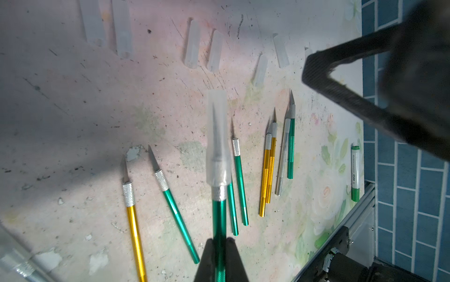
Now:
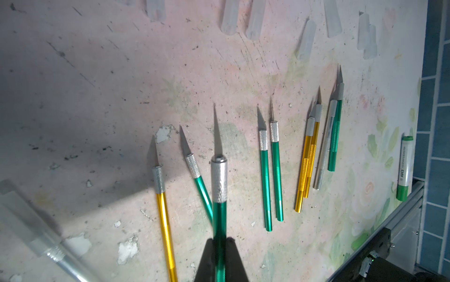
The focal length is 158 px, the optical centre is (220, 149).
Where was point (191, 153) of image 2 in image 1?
[159, 169]
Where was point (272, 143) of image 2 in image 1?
[235, 157]
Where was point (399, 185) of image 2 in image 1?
[352, 188]
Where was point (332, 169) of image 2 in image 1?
[291, 177]
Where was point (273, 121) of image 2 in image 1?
[235, 138]
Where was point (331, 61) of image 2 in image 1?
[283, 87]
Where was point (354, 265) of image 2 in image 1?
[318, 262]
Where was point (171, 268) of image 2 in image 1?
[142, 276]
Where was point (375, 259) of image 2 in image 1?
[335, 254]
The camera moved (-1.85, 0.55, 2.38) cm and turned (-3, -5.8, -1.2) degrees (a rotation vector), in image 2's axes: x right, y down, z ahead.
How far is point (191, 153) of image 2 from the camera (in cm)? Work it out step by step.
In image 1: (159, 169)
Lens distortion: small
With the camera's turn undone = (159, 169) rotated by (3, 5.8, 1.2) degrees = (177, 159)
Parallax in x = 177 - 191 = -14 px
Pixels from centre = 177 - 220 = -43 px
Depth = (focal length * move right - pixels from centre * move ahead) / parallax = (158 * (-1.85) - (-43) * 2.38) / (-14) = (-292.3 - (-102.34)) / (-14) = -189.96 / (-14) = 13.6 cm
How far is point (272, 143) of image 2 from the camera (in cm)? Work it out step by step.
In image 1: (235, 157)
Lens distortion: small
With the camera's turn undone = (235, 157) rotated by (3, 5.8, 1.2) degrees = (251, 149)
Parallax in x = 251 - 272 = -21 px
Pixels from centre = 251 - 220 = 31 px
Depth = (focal length * move right - pixels from centre * move ahead) / parallax = (158 * (-1.85) - 31 * 2.38) / (-21) = (-292.3 - 73.78) / (-21) = -366.08 / (-21) = 17.4 cm
